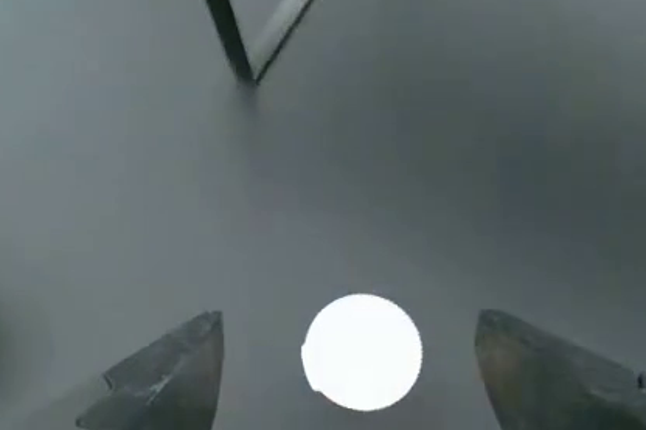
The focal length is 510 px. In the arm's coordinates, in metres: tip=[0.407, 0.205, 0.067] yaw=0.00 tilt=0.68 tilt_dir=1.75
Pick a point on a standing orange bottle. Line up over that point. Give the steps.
Standing orange bottle: pixel (362, 354)
Spot straight below the gripper: (350, 333)
Gap right in the image ≈ 0.003 m
Gap up in the image ≈ -0.005 m
Image right, in the arm's axes = (cos(yaw), sin(yaw)) = (cos(0.00), sin(0.00)) = (1.000, 0.000)
Image up, in the arm's axes = (-sin(yaw), cos(yaw)) = (0.000, 1.000)
Move = gap right · image right + gap up · image up = 0.003 · (1.000, 0.000) + (-0.005) · (0.000, 1.000) = (0.003, -0.005) m
Goal = tip + move = (0.407, 0.205) + (0.003, -0.005) = (0.410, 0.200) m
Distance to move = √(0.003² + (-0.005)²) = 0.006 m
Lined up before moving (within 0.02 m)? 0.006 < 0.02, so yes
